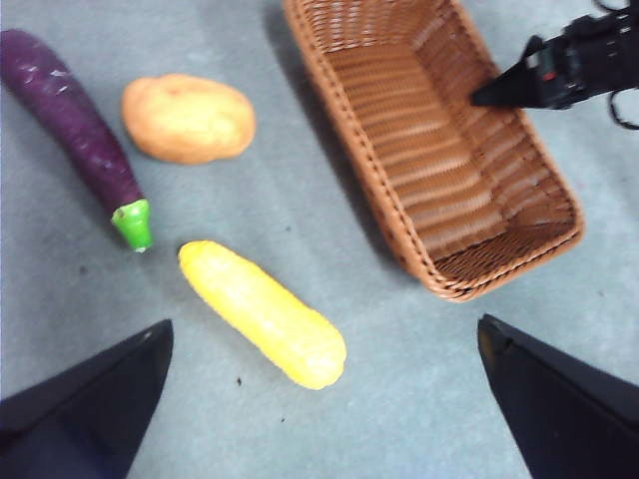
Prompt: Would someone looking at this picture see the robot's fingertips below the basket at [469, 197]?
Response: yes

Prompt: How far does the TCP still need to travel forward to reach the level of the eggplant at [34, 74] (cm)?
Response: 19.4

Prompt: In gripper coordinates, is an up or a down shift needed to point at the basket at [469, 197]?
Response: down

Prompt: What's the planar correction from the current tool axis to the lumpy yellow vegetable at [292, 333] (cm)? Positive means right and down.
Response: -2.2, 8.5

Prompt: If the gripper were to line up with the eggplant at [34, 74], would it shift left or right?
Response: left

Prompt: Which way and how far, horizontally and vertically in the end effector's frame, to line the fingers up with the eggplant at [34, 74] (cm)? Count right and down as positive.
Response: -18.7, -7.0

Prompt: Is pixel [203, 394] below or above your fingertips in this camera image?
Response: below

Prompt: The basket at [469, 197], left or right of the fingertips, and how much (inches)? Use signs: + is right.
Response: 5.6

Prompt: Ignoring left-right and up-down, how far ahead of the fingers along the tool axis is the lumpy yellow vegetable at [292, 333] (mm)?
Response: 135

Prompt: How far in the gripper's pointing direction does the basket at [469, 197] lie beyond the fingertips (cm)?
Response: 32.4

